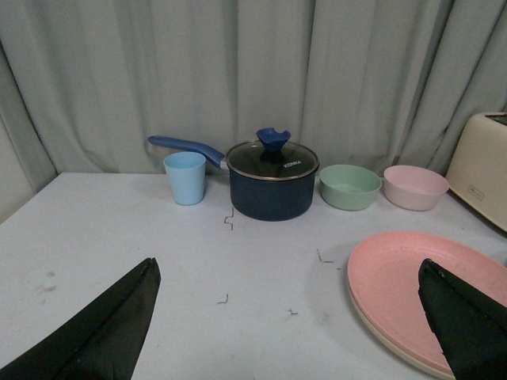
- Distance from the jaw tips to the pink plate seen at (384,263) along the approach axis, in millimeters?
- About 268 millimeters, forward only.
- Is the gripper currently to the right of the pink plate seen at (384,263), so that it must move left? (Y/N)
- N
